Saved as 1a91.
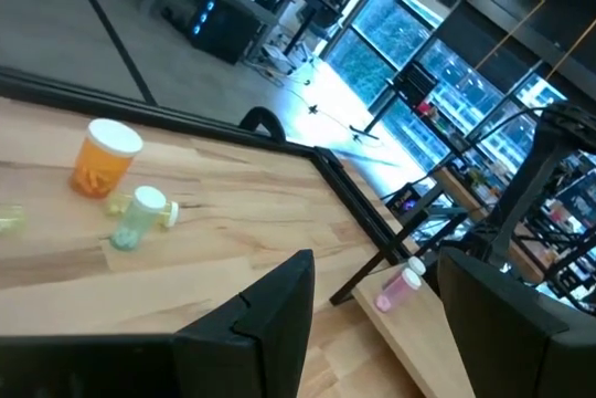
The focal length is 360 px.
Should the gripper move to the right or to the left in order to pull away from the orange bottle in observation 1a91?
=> Right.
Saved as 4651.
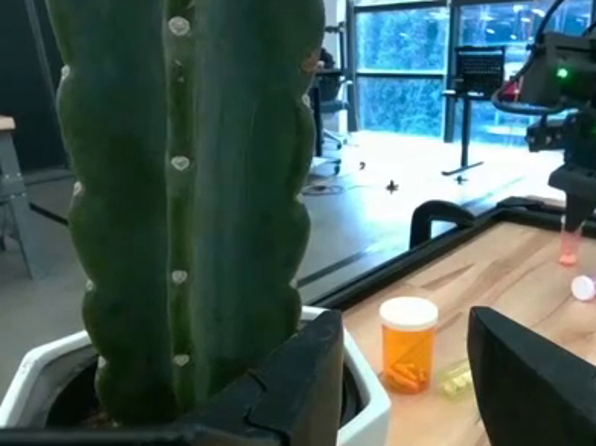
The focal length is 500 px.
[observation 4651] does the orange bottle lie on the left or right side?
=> Right.
